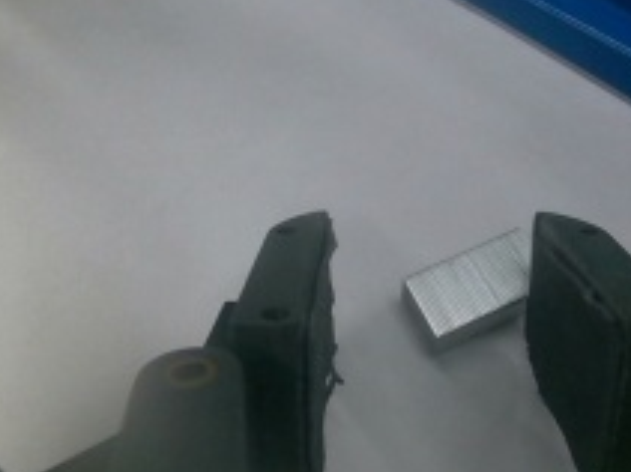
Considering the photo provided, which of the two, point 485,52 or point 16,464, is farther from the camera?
point 485,52

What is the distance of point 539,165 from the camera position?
0.13 metres

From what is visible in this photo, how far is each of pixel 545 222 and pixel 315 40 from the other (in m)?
0.09

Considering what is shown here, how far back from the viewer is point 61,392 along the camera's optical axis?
11.4cm

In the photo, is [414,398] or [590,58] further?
[590,58]

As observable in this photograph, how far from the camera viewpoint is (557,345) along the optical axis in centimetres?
8.1

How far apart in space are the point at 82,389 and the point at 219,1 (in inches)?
3.95

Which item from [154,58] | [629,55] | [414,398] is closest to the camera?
[414,398]

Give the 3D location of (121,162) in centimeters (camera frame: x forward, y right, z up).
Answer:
(14.0, -4.0, 1.5)

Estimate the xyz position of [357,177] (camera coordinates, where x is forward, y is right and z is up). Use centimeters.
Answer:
(13.2, 0.9, 1.2)

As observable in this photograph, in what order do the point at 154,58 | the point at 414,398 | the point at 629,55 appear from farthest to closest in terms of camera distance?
the point at 154,58
the point at 629,55
the point at 414,398

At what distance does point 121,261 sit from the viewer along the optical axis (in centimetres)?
12.7

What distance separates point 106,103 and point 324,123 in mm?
50

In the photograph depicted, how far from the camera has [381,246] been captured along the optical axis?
0.12 meters

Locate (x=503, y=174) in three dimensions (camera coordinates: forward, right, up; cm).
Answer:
(13.0, 3.9, 1.2)

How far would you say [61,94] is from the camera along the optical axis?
6.00 inches

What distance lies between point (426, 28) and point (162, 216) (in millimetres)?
76

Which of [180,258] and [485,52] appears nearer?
[180,258]

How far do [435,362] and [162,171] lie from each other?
68mm

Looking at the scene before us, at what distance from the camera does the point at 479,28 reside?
152 mm

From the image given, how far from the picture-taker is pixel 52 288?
125 mm

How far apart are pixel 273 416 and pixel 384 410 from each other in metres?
0.04

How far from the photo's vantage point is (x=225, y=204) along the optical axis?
13.2cm
